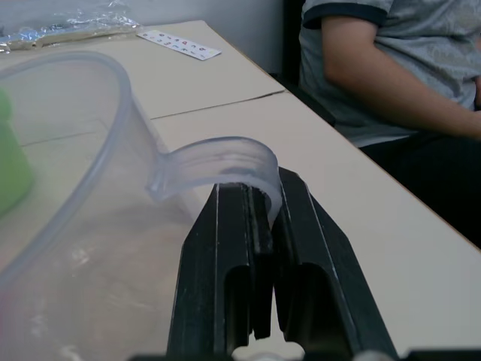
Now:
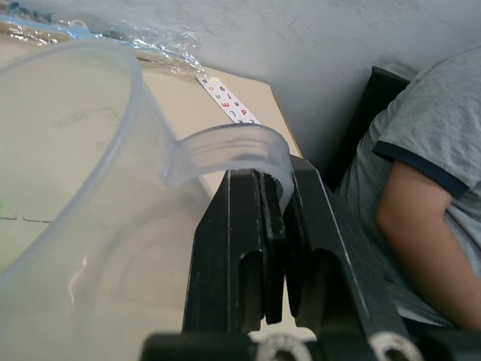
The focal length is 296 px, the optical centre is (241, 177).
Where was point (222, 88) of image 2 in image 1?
[161, 34]
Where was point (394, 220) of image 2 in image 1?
[337, 67]
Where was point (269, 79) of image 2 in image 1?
[199, 13]
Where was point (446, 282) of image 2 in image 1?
[398, 95]
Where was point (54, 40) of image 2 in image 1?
[12, 48]
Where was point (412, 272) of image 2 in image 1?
[370, 102]
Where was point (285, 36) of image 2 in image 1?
out of view
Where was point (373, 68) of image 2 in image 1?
out of view
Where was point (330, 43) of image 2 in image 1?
out of view
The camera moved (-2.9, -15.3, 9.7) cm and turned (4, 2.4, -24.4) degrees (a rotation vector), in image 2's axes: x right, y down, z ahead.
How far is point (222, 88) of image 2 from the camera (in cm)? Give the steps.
Same point in image 1: (161, 34)
Lens distortion: small
Without the rotation = (161, 34) rotated by (-4, -2.4, 24.4) degrees = (211, 35)
Shift in y = 35 - 88 = -53 px
Pixels from centre = 35 - 177 = -142 px
Depth = (focal length · move down - pixels from centre · move ahead) / shift = (296 · (-15.3) - (-142) · 9.7) / (-53) = (-4528.8 - (-1377.4)) / (-53) = -3151.4 / (-53) = 59.5 cm
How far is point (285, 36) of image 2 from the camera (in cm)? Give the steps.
Same point in image 1: out of view, so can't triangulate
Depth ≈ 60.4 cm
